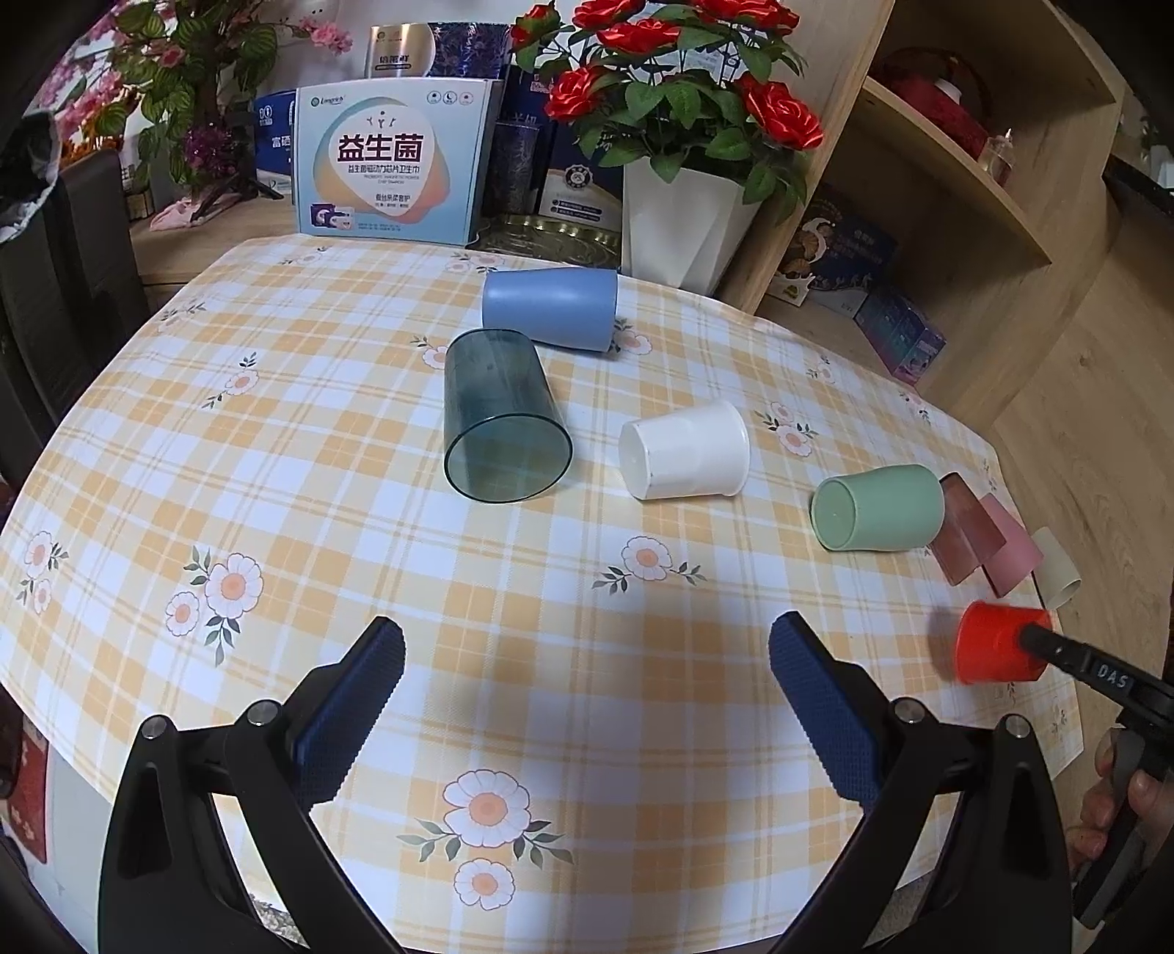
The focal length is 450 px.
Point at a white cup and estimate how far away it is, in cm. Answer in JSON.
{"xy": [690, 452], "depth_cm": 26.3}
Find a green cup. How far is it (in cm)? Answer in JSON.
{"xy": [886, 508], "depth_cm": 27.7}
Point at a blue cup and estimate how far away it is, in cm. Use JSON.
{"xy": [556, 306], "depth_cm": 33.4}
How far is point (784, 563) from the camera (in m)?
0.291
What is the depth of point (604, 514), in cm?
28.1
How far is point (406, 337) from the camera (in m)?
0.346
